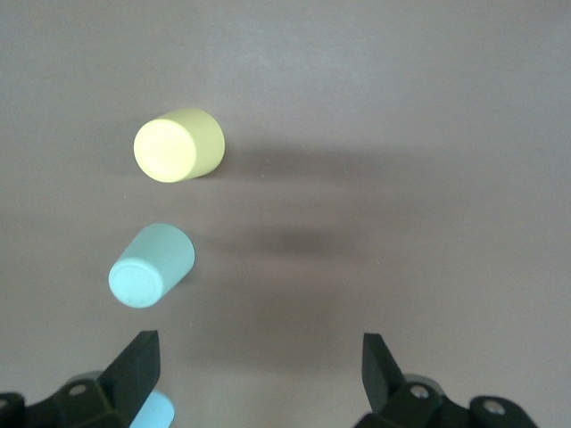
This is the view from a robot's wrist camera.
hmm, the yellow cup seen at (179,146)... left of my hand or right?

left

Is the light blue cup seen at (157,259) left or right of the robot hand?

left

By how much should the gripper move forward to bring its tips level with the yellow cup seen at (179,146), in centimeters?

15.2 cm

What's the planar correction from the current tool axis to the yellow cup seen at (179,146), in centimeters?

left 8.3 cm / up 10.3 cm

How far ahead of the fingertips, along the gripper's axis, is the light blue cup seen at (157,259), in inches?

7.5 in

